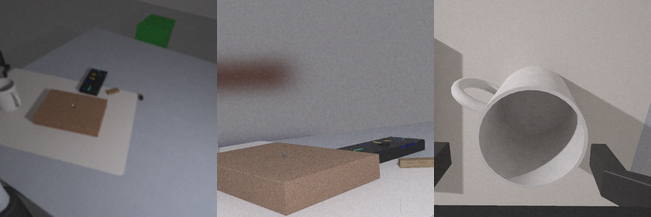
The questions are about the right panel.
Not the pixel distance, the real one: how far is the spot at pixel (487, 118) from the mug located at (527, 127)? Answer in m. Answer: About 0.090 m.
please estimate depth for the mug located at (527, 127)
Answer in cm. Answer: About 28.1 cm.
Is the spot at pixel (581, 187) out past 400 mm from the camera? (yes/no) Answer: No.
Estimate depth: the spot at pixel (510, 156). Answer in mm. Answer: About 219 mm.
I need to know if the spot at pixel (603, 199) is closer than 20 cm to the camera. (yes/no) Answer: No.
